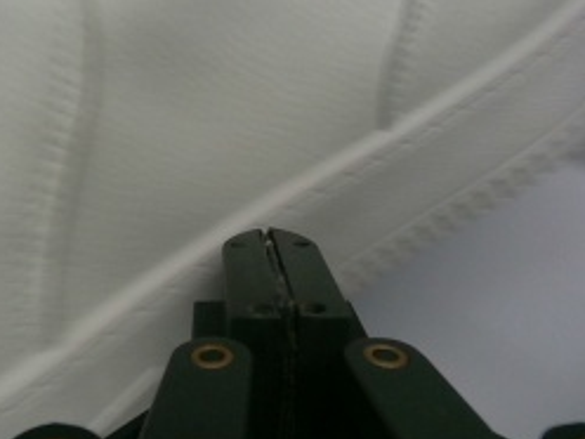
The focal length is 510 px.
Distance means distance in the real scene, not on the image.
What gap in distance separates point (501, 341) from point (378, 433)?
14.2cm

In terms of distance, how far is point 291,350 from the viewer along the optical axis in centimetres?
8.1

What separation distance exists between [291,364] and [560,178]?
0.629 feet

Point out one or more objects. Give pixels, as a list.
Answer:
- white sneaker (173,138)

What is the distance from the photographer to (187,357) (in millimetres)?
71

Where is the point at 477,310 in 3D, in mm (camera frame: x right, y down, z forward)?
(66, 33, 195)

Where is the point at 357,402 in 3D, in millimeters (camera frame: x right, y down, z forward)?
(8, 24, 69)

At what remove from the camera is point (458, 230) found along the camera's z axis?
0.213 metres

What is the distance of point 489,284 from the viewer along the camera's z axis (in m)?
0.201

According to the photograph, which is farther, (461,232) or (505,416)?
(461,232)

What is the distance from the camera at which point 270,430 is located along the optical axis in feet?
0.263

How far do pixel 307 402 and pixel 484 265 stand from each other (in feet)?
0.474

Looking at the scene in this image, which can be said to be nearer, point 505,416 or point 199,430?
point 199,430

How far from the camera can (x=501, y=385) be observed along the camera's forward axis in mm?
181

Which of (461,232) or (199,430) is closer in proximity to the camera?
(199,430)

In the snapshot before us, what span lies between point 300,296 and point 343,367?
15mm

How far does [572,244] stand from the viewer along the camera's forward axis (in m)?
0.214

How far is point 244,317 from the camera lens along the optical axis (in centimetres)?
7.9
